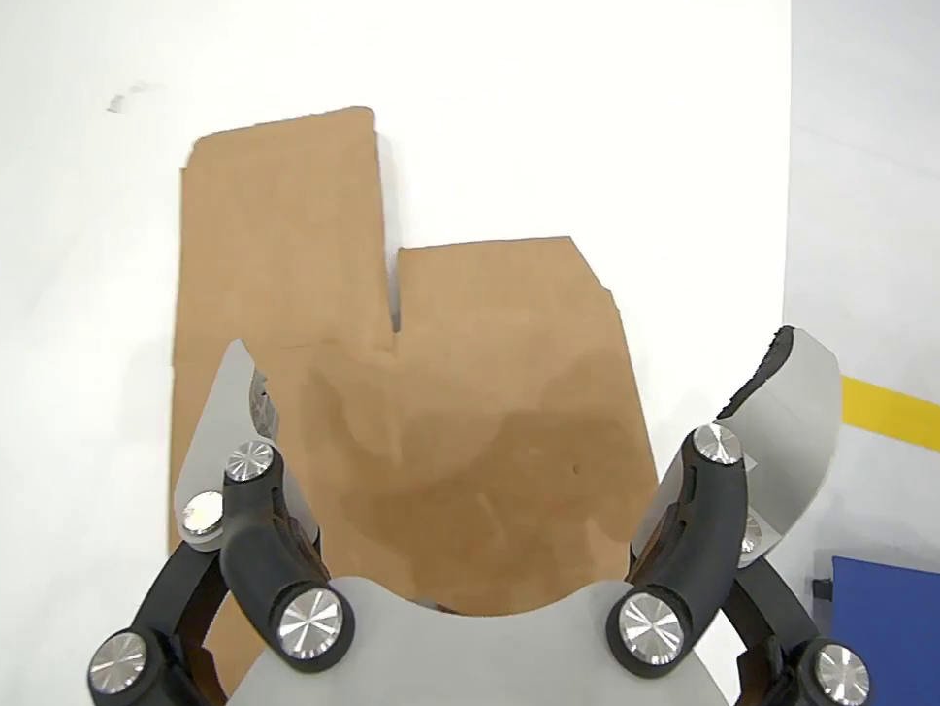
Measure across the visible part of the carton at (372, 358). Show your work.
Physical size ≈ 16.9 cm
Edge pixels: (172, 348), (632, 371)
Apparent size = sqrt((632 - 172)^2 + (371 - 348)^2) = 461 px
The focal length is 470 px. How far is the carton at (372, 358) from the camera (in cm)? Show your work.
Distance from the camera = focal length * physical size / apparent size = 470 * 16.9 / 461 = 17.2 cm
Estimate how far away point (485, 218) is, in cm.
19.6
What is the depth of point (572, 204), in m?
0.201
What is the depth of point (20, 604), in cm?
14.4
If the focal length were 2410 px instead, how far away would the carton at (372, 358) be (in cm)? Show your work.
Distance from the camera = focal length * physical size / apparent size = 2410 * 16.9 / 461 = 88.3 cm
